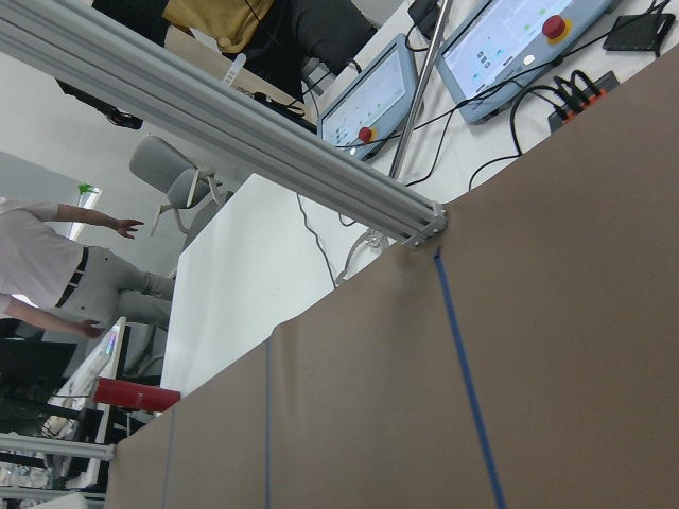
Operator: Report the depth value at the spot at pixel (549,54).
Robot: 67.4cm
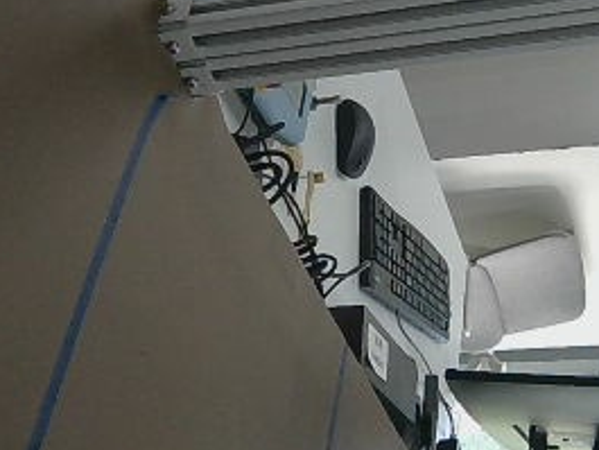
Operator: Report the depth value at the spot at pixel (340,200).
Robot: 136.7cm
